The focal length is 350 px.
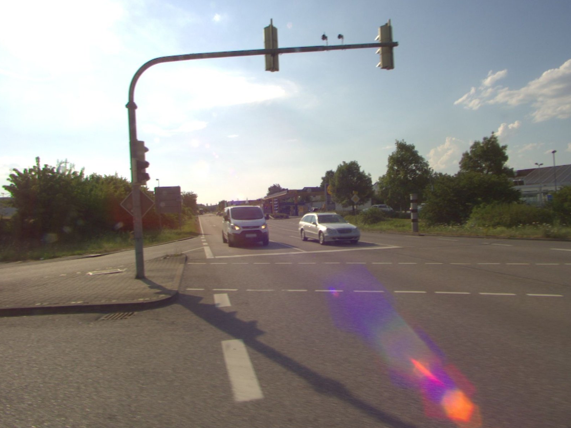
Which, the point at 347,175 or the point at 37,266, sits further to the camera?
the point at 347,175

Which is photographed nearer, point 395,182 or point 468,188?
point 468,188

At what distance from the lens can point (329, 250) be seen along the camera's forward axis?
1450cm

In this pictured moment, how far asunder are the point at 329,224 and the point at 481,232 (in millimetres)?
8498

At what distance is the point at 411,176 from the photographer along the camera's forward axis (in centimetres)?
4286

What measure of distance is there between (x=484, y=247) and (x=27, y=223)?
25874 millimetres

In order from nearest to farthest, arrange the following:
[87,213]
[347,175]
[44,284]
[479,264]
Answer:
[44,284], [479,264], [87,213], [347,175]

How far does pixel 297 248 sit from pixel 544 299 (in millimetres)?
10514

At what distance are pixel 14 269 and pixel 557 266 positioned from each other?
1689cm

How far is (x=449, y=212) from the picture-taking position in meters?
25.2

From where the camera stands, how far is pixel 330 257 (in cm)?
1219

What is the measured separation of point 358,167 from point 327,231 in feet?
123

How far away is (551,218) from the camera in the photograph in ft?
69.8

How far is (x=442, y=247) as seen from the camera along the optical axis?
14.6m

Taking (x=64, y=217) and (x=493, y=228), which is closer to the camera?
(x=493, y=228)

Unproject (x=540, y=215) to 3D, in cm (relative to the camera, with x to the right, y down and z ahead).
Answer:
(1525, 11, 2130)

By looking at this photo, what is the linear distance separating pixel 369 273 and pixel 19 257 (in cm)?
1572

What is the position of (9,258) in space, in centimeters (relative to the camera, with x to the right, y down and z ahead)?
(-1245, 194, 1563)

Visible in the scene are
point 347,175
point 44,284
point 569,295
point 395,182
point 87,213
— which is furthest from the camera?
point 347,175

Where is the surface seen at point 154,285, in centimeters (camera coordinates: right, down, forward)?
(-293, 154, 778)

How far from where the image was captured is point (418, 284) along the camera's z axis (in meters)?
7.28

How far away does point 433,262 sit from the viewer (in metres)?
10.6

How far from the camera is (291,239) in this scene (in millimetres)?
21352
